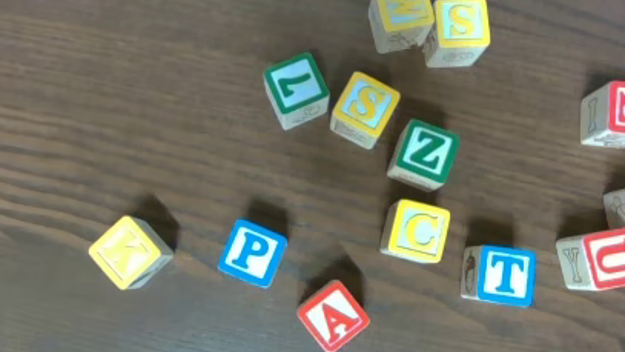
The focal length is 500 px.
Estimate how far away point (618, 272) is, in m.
0.271
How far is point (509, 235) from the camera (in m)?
0.304
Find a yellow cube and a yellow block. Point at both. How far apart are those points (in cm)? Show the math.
Yellow cube: pixel (370, 99), depth ≈ 28.4 cm
Yellow block: pixel (125, 251), depth ≈ 27.5 cm
Difference across the image ≈ 16.1 cm
Depth difference = 28.4 − 27.5 = 0.9 cm
Distance = √(difference across the image² + depth difference²) = √(16.1² + 0.9²) = 16.1 cm
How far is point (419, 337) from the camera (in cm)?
29.8
